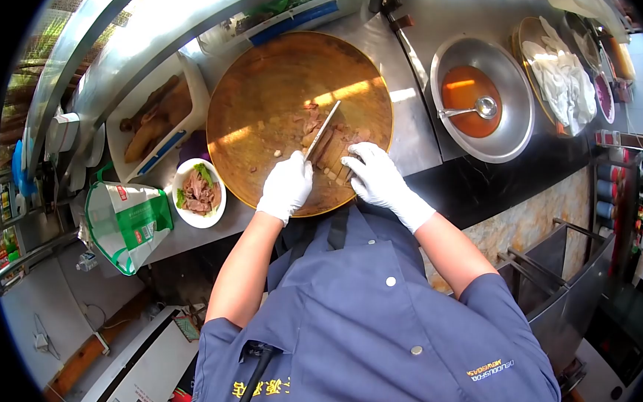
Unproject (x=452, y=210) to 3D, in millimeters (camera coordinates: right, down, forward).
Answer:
(884, 64, 1364)

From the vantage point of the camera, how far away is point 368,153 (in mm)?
456

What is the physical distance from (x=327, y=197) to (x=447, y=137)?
38.5 cm

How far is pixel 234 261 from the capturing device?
1.146ft

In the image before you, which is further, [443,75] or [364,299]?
[443,75]

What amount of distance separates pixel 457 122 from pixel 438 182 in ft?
2.856

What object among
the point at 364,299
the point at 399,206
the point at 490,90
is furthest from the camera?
the point at 490,90

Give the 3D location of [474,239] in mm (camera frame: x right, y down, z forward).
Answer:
(1086, 275, 1353)

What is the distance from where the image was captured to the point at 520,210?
1.315 m

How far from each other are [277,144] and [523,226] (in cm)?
196.0

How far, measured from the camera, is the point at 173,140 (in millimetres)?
511

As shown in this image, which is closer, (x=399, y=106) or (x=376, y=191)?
(x=376, y=191)

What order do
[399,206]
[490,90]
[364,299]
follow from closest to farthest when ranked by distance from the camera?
[364,299] < [399,206] < [490,90]

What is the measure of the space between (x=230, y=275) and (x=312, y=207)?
0.270 meters

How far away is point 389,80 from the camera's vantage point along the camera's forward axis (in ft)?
1.809

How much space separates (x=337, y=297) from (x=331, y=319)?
0.035 metres

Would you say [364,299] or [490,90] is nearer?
[364,299]

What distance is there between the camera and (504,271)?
1.247 meters

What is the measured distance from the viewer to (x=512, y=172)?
4.006 ft

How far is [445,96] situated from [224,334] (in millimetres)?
745

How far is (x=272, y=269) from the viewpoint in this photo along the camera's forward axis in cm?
55.6

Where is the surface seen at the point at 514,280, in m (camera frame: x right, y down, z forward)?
(1.503, 0.626, 1.234)

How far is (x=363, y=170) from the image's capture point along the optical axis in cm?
45.7
